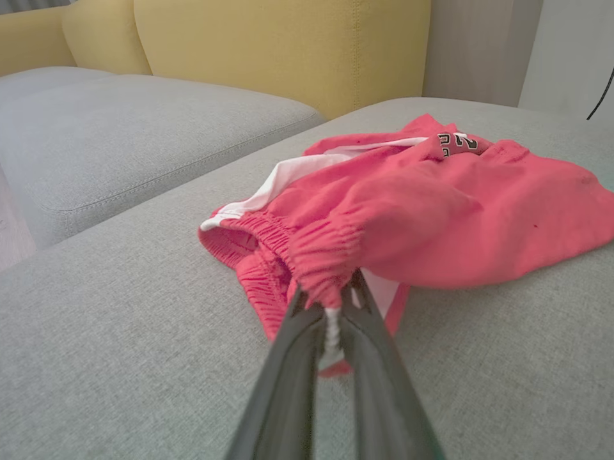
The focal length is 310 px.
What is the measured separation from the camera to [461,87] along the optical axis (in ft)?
2.627

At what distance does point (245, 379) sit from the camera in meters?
0.152

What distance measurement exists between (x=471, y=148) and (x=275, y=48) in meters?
0.656

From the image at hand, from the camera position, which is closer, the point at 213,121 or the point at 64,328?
the point at 64,328

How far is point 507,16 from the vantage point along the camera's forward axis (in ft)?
2.184

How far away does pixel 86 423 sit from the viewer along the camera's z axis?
143 mm

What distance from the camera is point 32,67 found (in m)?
1.955

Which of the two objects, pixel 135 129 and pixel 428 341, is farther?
pixel 135 129

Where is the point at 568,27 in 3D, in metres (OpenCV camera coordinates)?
(0.695, -0.542, 0.773)

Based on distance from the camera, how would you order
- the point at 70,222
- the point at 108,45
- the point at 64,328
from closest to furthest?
the point at 64,328
the point at 70,222
the point at 108,45

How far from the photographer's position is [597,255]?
20.5 cm

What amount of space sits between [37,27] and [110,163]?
86.23 inches

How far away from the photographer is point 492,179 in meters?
0.237

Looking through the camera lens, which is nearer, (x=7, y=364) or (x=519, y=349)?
(x=519, y=349)

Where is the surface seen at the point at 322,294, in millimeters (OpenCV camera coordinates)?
(5, 20, 93)

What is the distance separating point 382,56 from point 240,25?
0.399 m

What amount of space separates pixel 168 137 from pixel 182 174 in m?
0.090

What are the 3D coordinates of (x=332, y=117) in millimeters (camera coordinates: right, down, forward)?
(61, -266, 747)

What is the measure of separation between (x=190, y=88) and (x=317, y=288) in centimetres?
94.0

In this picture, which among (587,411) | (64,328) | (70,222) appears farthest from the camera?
(70,222)

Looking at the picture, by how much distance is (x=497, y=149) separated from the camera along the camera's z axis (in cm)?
28.9

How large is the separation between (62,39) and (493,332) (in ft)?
8.903

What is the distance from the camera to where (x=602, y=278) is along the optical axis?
0.619 feet
